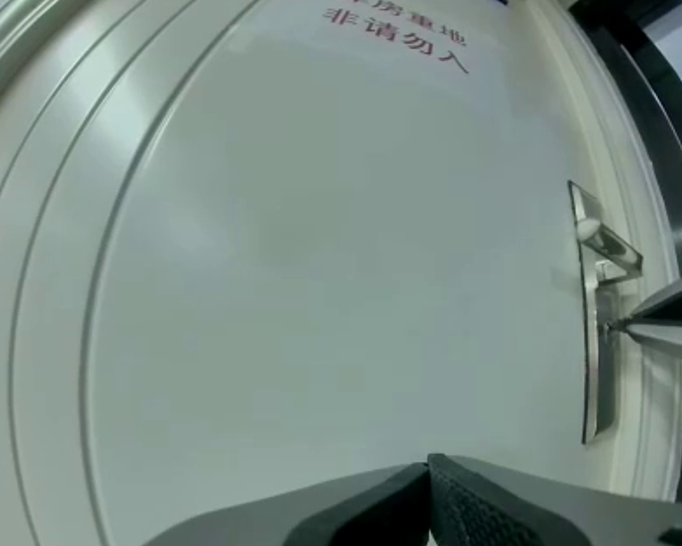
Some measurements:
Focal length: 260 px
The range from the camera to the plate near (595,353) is nineteen centimetres.
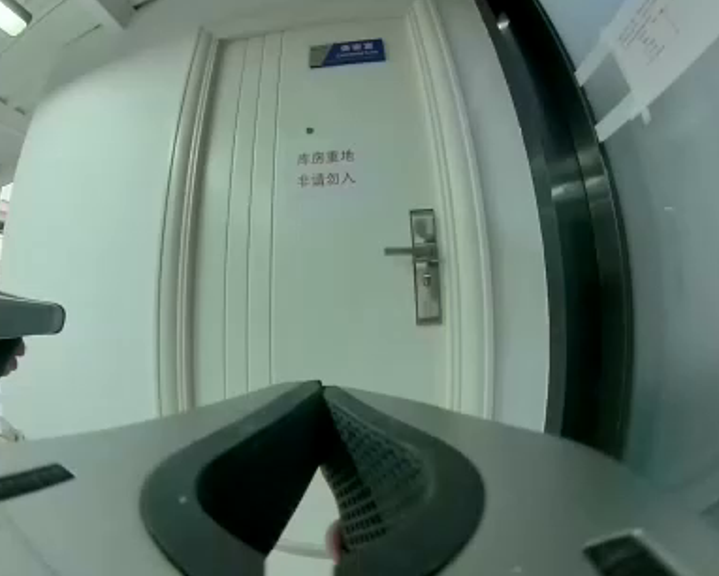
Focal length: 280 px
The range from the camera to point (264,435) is seven centimetres.
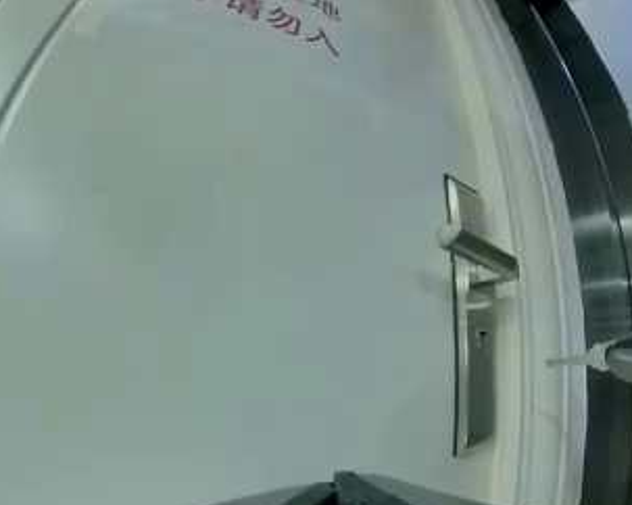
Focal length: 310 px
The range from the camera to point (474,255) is twenty-six centimetres.
